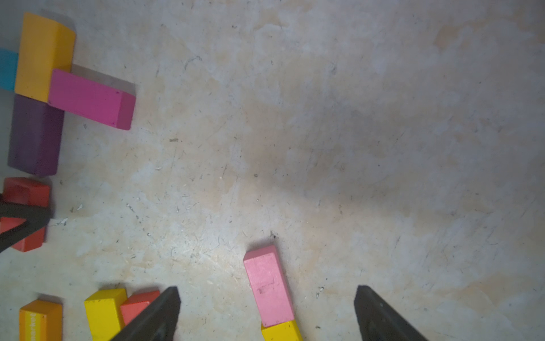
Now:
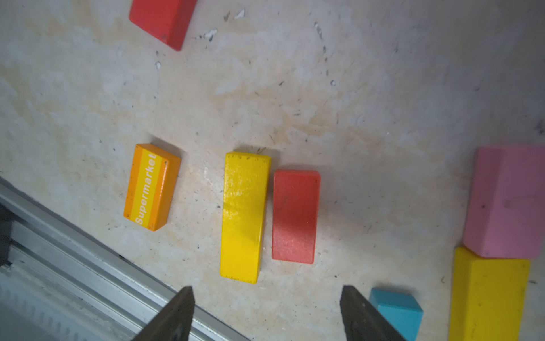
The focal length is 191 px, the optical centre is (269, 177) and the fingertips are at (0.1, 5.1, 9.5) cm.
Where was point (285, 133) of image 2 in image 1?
[130, 270]
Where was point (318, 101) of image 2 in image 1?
[144, 246]
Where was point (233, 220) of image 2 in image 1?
out of view
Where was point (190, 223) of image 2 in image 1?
out of view
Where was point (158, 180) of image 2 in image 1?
[41, 330]
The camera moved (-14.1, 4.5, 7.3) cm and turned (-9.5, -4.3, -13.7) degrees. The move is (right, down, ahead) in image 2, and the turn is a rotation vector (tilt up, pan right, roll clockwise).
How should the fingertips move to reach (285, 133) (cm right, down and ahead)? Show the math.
Same point in image 1: (130, 270)
Lens distortion: small
With the camera's turn undone = (130, 270) rotated by (9.5, 4.3, 13.7) degrees = (144, 200)
Disparity in x = 144 - 285 = -141 px
Pixels from centre = 144 - 269 = -125 px
Depth = (focal length * move right - pixels from centre * move ahead) / disparity = (191 * (-14.1) - (-125) * 7.3) / (-141) = (-2693.1 - (-912.5)) / (-141) = -1780.6 / (-141) = 12.6 cm
Right of the camera ≈ 1.1 cm
Down from the camera ≈ -2.7 cm
From the fingertips = (right, down, depth) - fingertips = (1.1, -2.7, 12.6) - (0.1, 5.1, 9.5) = (1.0, -7.8, 3.1) cm
Between the fingers? no
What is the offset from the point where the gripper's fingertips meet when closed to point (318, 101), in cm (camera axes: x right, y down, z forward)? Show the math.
Same point in image 1: (144, 246)
Lens distortion: small
With the camera's turn undone = (144, 246) rotated by (9.5, 4.3, 13.7) degrees = (159, 183)
Disparity in x = 159 - 318 = -159 px
Pixels from centre = 159 - 269 = -110 px
Depth = (focal length * move right - pixels from centre * move ahead) / disparity = (191 * (-14.1) - (-110) * 7.3) / (-159) = (-2693.1 - (-803)) / (-159) = -1890.1 / (-159) = 11.9 cm
Right of the camera ≈ 3.1 cm
Down from the camera ≈ -4.5 cm
From the fingertips = (right, down, depth) - fingertips = (3.1, -4.5, 11.9) - (0.1, 5.1, 9.5) = (3.0, -9.6, 2.4) cm
Between the fingers? no
